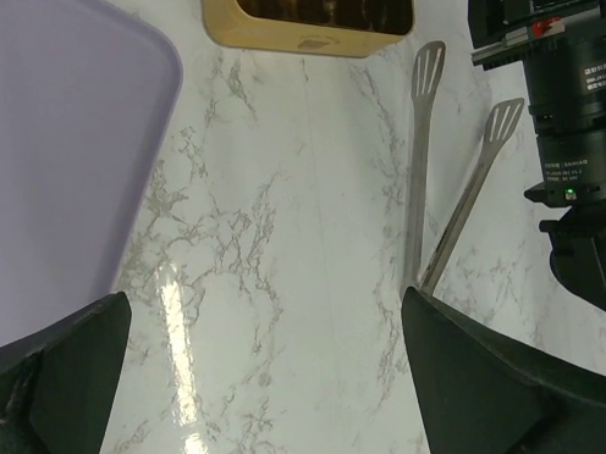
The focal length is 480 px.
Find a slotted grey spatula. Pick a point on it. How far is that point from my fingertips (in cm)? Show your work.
Where the fingertips would meet: pixel (263, 303), depth ~ 14.9 cm
Slotted grey spatula: pixel (428, 65), depth ~ 49.2 cm
Ahead = object depth - fingertip depth = 49.2 - 14.9 = 34.3 cm
Right of the fingertips ~ 16.7 cm
Down from the fingertips ~ -20.3 cm
Total distance = sqrt(ahead**2 + right**2 + down**2) = sqrt(34.3**2 + 16.7**2 + (-20.3)**2) = 43.2 cm
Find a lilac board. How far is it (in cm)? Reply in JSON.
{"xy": [23, 95], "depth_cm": 32.9}
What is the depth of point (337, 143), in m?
0.460
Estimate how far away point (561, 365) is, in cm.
9.0
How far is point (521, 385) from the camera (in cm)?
8.0
